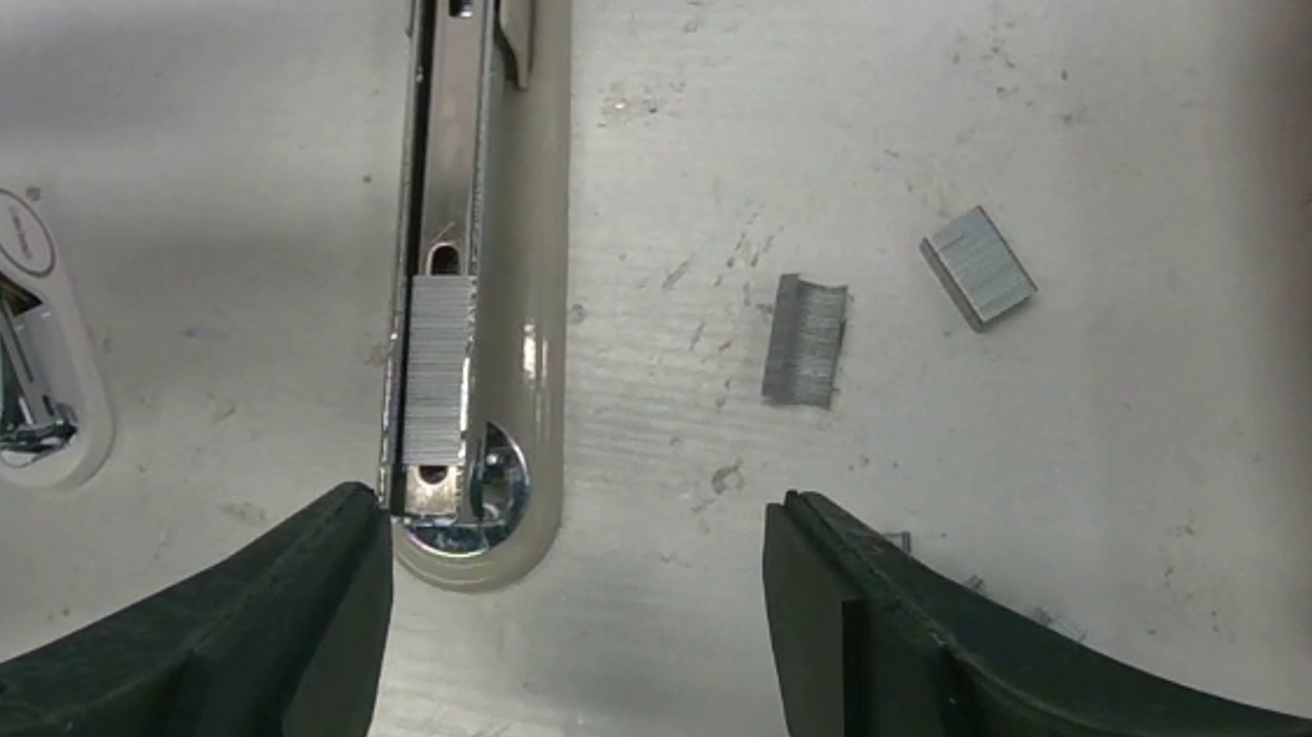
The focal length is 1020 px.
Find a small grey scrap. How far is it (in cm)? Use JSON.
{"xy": [971, 260], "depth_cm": 19.5}
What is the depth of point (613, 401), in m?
0.209
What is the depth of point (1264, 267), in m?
0.193
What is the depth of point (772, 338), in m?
0.203
